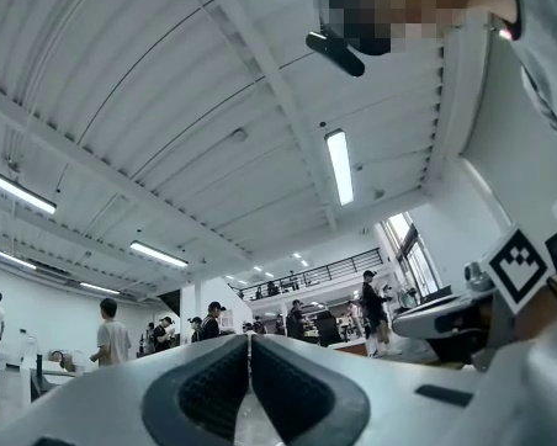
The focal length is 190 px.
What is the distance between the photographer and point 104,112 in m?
1.130

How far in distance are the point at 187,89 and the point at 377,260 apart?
253.01 inches

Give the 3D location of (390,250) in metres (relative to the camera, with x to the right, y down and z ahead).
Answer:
(3.770, 0.860, 5.881)

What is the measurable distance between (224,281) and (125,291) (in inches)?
112.22

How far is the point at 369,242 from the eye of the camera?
5948 mm

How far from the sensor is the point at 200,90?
1340 mm

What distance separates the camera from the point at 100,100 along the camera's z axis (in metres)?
1.033

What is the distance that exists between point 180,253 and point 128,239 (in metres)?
1.102

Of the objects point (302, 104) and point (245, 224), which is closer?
point (302, 104)

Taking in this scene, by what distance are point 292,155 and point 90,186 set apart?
2624 mm

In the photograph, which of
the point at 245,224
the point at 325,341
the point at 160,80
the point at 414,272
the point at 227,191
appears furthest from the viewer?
the point at 414,272

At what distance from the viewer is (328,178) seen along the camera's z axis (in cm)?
261.3

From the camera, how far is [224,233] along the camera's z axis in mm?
3245

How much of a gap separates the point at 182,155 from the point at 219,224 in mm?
1431

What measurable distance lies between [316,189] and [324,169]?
377 mm

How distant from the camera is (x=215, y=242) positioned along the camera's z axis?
10.084 ft

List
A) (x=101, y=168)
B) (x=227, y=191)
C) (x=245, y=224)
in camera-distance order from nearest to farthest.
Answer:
1. (x=101, y=168)
2. (x=227, y=191)
3. (x=245, y=224)

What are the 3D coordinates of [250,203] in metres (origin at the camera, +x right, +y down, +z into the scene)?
(-0.409, -0.291, 2.741)

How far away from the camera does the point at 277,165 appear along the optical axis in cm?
225.9

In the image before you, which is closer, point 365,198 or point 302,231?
point 365,198

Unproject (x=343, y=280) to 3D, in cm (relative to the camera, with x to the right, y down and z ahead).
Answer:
(197.8, 168.2, 536.6)

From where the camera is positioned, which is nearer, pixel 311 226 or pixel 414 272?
pixel 311 226

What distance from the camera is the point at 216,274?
4.012m
